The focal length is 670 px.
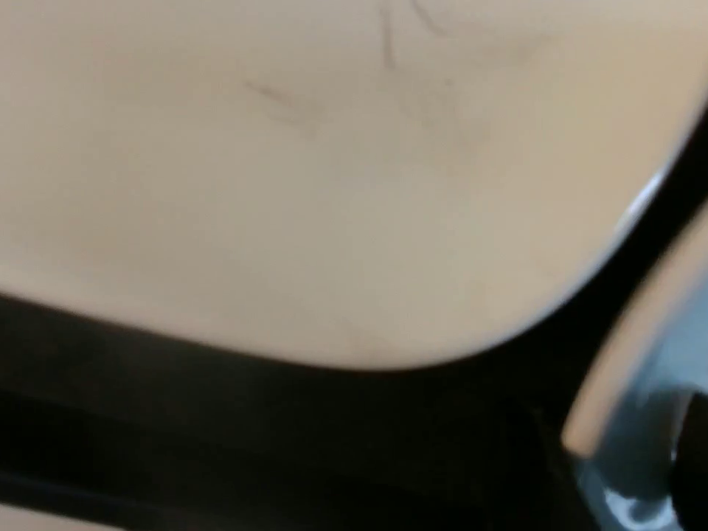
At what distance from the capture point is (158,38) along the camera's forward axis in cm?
9.1

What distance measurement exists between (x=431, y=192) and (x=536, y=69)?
2.3cm

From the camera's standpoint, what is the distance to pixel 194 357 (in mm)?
111

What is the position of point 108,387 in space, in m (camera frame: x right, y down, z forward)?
(-0.040, 0.020, 0.111)

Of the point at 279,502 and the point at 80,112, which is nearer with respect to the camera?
the point at 80,112

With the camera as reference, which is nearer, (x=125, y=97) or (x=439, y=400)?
(x=125, y=97)

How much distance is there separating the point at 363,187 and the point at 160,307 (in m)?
0.037

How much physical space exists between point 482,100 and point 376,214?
0.076 ft

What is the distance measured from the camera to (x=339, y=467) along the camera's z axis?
0.403 feet

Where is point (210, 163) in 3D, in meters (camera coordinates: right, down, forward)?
(-0.021, -0.015, 0.098)

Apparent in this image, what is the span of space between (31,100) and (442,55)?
57 millimetres

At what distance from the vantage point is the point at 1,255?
0.100m

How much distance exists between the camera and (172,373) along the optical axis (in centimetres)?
11.1

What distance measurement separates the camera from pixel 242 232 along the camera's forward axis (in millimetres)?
104

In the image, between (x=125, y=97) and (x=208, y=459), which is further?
(x=208, y=459)

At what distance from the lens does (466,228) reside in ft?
0.347

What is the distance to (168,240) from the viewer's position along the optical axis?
0.103m

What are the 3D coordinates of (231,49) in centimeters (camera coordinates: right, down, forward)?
(-1.7, -2.9, 9.3)

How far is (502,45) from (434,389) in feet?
0.190

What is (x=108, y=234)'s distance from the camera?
10.1 centimetres

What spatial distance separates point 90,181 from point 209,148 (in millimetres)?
18
